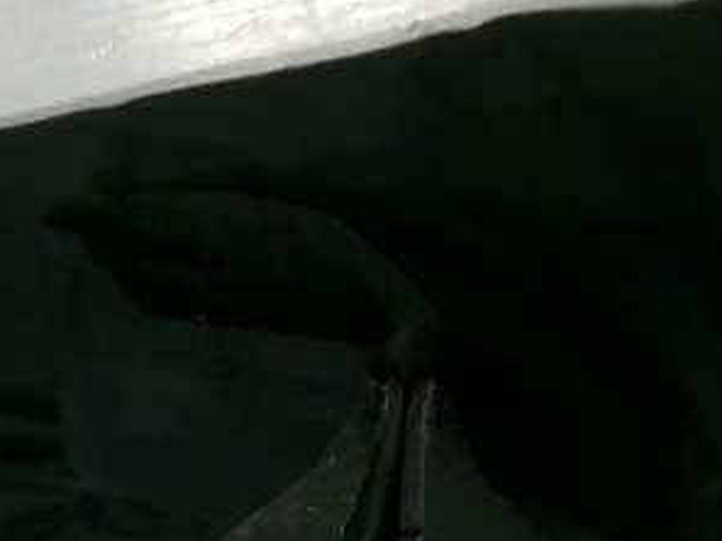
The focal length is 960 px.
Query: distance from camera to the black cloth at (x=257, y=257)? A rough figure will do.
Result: 23 cm
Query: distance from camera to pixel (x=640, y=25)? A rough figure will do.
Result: 18 cm
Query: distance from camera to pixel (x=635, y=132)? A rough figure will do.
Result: 18 cm
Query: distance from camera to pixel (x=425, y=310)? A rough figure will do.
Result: 21 cm
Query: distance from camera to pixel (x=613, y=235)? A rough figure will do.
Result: 19 cm
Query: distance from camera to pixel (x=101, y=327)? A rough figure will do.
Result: 26 cm
